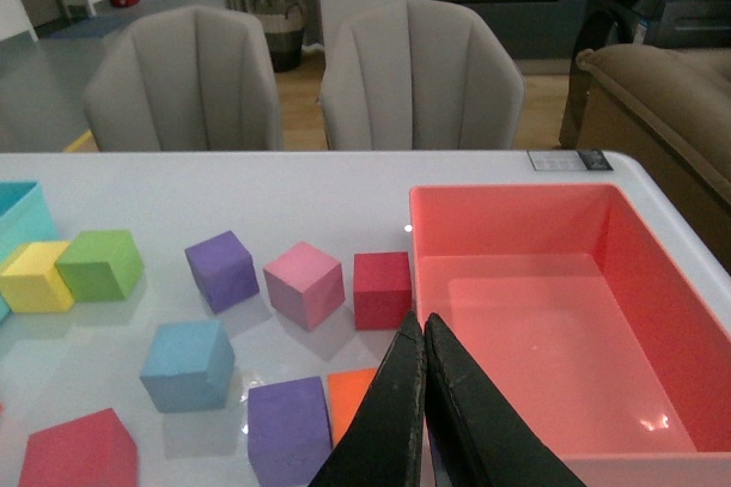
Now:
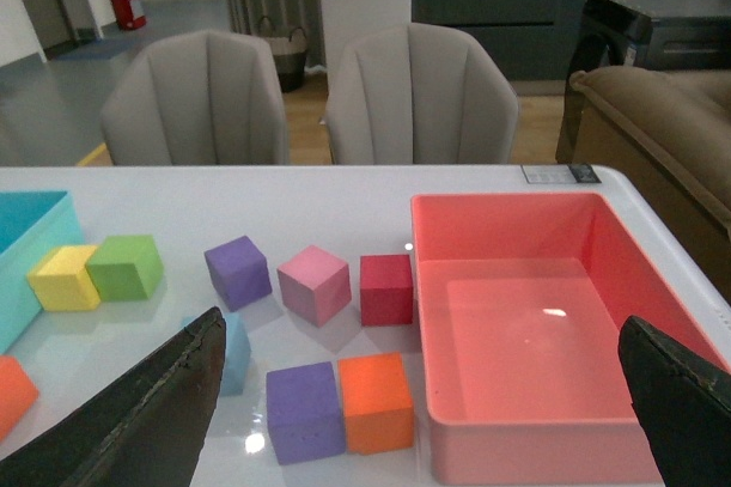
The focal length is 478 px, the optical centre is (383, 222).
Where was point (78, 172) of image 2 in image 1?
[52, 160]
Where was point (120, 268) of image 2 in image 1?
[93, 267]
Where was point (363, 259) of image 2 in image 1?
[357, 257]
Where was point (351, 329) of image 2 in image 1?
[344, 333]
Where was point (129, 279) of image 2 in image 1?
[104, 278]
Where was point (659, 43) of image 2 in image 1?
[671, 20]
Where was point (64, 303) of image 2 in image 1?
[33, 305]
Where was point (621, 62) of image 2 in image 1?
[630, 40]
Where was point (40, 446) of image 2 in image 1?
on the gripper
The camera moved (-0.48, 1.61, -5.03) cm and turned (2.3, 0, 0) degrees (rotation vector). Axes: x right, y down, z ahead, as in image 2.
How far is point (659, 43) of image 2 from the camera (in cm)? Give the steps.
Match in image 1: (671, 20)
Lens distortion: small
Corrected for the turn = (671, 20) rotated by (-2.3, 0, 0) degrees = (666, 42)
Disparity in x = 666 - 659 = 7 px, too small to triangulate
Depth: about 165.5 cm
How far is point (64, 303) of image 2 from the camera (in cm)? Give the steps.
Match in image 1: (33, 305)
Lens distortion: small
Corrected for the turn = (33, 305) rotated by (-2.3, 0, 0) degrees = (30, 325)
Disparity in x = 30 - 64 = -34 px
Pixels from centre = 30 - 383 = -353 px
Depth = (focal length * move right - pixels from centre * move ahead) / disparity = (478 * (-0.48) - (-353) * (-5.03)) / (-34) = (-229.44 - 1775.59) / (-34) = -2005.03 / (-34) = 59.0 cm
